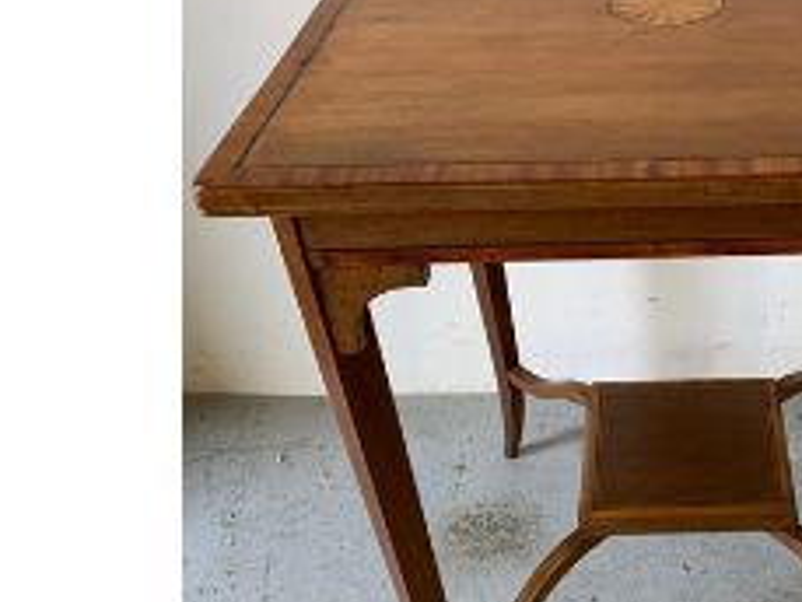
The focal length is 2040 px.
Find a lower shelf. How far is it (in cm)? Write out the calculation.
Location: (688, 491)
Endpoints: (583, 488), (793, 491)
Apparent size = sqrt((793 - 583)^2 + (491 - 488)^2) = 210 px
Real size: about 18.0 cm
Depth = focal length * real size / apparent size = 2040 * 18.0 / 210 = 174.9 cm
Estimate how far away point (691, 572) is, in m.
1.89
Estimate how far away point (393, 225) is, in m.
1.30
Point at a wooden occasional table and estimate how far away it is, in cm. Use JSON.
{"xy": [674, 162], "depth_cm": 126.1}
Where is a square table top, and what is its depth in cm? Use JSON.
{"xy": [667, 64], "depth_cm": 138.9}
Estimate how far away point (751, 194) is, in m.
1.26
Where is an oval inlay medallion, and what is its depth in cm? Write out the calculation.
Location: (667, 1)
Endpoints: (611, 5), (719, 1)
Apparent size = sqrt((719 - 611)^2 + (5 - 1)^2) = 108 px
Real size: about 8.0 cm
Depth = focal length * real size / apparent size = 2040 * 8.0 / 108 = 151.1 cm
